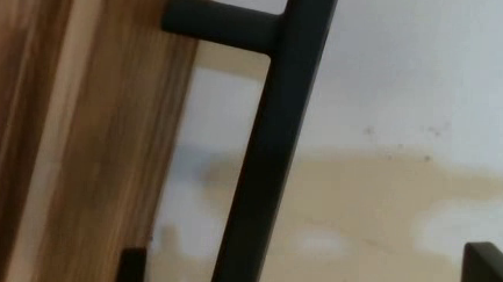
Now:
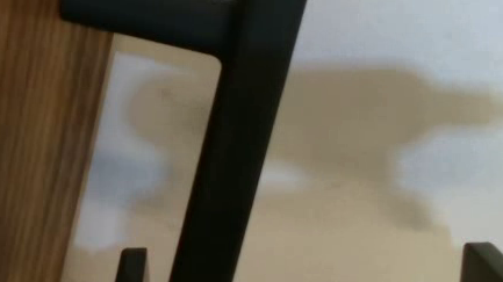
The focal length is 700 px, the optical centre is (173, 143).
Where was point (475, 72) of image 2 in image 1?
out of view
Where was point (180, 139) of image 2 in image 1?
[377, 166]
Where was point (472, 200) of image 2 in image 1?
out of view
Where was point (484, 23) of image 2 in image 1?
out of view
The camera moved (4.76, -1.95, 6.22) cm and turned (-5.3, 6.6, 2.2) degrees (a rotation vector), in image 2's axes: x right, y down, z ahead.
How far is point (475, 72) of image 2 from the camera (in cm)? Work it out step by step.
In image 1: out of view, so can't triangulate
Depth by eye: about 21.6 cm
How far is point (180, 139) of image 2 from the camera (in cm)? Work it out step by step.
In image 1: (377, 166)
Lens distortion: small
With the camera's turn undone = (377, 166) rotated by (5.3, -6.6, -2.2) degrees = (292, 95)
Parallax in x = 292 - 180 = 112 px
Pixels from centre = 292 - 173 = 119 px
Depth = (focal length * move right - pixels from centre * move ahead) / parallax = (700 * 4.76 - 119 * 6.22) / 112 = (3332 - 740.18) / 112 = 2591.82 / 112 = 23.1 cm
